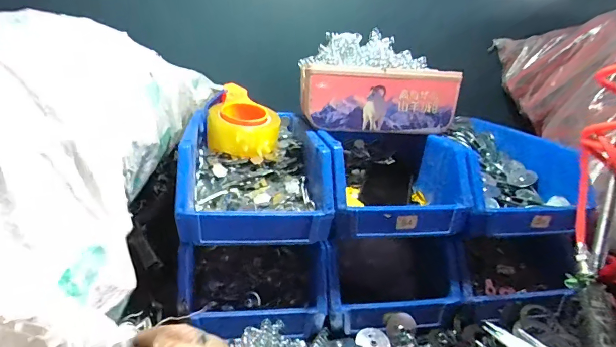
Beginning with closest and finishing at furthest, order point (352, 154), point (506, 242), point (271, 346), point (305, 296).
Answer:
point (271, 346) < point (305, 296) < point (506, 242) < point (352, 154)

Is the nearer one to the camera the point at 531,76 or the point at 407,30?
the point at 531,76

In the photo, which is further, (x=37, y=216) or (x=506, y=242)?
(x=506, y=242)

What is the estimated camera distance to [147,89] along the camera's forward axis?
0.647 m

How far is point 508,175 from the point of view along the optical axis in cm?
70.9

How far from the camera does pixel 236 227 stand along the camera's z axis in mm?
488

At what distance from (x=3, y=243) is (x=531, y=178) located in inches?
28.78

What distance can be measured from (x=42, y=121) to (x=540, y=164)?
728 millimetres

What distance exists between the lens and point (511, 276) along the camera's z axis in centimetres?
67.9

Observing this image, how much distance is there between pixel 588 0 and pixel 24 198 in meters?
1.077

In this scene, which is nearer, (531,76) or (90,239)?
(90,239)

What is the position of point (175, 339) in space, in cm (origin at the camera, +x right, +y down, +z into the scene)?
(-11.1, 13.9, 32.0)

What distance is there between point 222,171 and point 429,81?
36.3 cm

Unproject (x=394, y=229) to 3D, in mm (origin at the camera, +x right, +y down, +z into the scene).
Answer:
(119, 77, 527)

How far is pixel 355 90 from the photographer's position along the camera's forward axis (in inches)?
24.02

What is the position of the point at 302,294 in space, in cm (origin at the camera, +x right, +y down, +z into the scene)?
(-0.8, 18.7, 59.0)

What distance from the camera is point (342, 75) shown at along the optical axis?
0.597 m

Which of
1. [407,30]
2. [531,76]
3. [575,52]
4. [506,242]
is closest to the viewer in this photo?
[506,242]

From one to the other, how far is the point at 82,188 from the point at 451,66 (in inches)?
39.68

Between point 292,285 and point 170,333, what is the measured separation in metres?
0.299

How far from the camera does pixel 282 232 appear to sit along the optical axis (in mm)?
501

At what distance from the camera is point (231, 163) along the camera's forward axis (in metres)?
0.620

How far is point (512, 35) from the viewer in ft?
3.291
